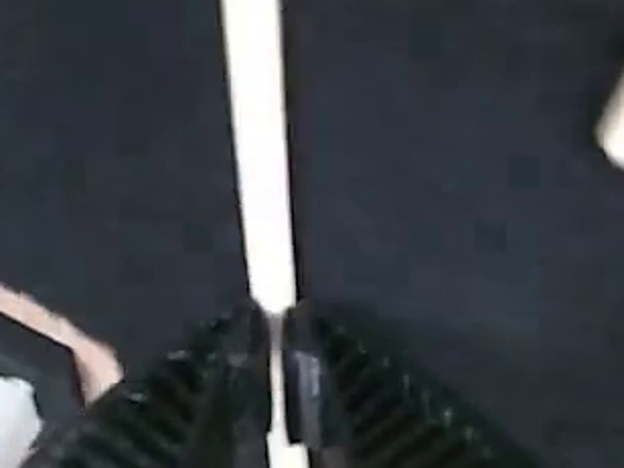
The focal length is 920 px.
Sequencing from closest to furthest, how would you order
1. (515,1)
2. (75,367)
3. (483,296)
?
(515,1) < (483,296) < (75,367)

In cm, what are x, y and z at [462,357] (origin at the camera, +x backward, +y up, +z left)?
(-12.4, -1.7, -2.0)

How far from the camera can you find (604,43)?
0.095m

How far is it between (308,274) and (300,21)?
0.035 meters

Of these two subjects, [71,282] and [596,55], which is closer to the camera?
[596,55]

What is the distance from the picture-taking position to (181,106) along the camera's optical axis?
11.0 centimetres

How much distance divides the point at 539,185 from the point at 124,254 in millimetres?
57

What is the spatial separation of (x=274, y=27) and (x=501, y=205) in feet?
0.110

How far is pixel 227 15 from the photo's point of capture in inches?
3.99

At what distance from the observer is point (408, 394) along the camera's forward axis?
0.108 metres

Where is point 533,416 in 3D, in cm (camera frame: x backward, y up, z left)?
(-12.7, -2.5, -3.1)

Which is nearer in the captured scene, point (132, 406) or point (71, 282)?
point (132, 406)

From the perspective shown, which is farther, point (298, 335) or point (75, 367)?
point (75, 367)

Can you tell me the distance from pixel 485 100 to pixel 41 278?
0.068 meters

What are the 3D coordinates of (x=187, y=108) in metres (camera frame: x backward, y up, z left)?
(-0.109, 0.015, 0.015)

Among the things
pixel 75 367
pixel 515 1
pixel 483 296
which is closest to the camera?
pixel 515 1

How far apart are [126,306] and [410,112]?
0.053m

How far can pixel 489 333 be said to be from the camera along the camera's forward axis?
120 mm

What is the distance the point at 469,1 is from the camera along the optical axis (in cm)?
9.5

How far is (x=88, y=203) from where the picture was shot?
0.122 metres

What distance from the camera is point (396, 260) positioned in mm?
116

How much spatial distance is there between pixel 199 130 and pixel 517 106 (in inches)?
1.49

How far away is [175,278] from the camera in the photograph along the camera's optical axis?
127 mm
